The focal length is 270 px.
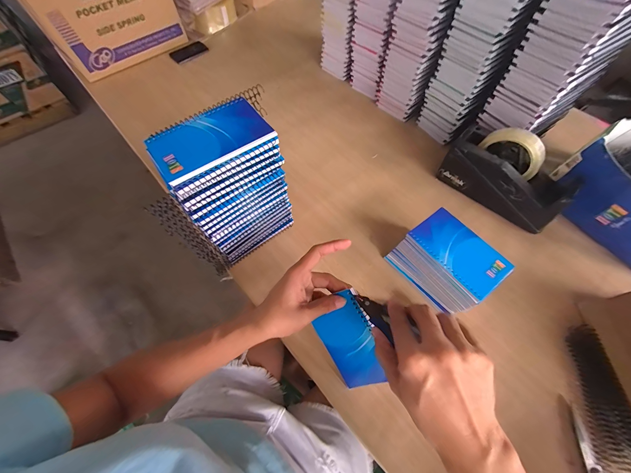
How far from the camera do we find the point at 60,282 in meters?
1.71

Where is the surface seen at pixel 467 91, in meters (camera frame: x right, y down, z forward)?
(0.291, -0.277, 0.515)

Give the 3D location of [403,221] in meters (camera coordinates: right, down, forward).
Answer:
(0.167, -0.028, 0.514)

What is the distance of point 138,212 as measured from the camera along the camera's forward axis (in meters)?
1.79

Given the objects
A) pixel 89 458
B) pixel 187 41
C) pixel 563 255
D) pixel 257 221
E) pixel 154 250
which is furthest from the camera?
pixel 154 250

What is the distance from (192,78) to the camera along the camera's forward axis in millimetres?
923

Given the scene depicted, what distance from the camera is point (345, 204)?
1.774 feet

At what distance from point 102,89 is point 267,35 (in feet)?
1.85

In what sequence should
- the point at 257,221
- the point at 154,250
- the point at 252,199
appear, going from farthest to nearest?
the point at 154,250
the point at 257,221
the point at 252,199

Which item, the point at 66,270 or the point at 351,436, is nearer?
the point at 351,436

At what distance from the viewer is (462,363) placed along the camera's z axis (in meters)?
0.21

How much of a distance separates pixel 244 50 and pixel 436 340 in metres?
1.01

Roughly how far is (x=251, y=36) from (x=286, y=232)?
2.709 ft

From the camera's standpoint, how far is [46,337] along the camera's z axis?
149.6 centimetres

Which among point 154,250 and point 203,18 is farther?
point 154,250

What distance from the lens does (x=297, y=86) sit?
0.76 metres

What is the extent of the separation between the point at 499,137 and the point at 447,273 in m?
0.27

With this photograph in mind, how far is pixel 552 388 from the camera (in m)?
0.38

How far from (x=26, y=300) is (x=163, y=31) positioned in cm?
169.9

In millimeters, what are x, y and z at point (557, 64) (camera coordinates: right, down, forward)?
(362, -256, 402)

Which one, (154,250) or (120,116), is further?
(154,250)

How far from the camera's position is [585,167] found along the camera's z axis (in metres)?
0.45

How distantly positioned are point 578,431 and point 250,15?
1392 mm
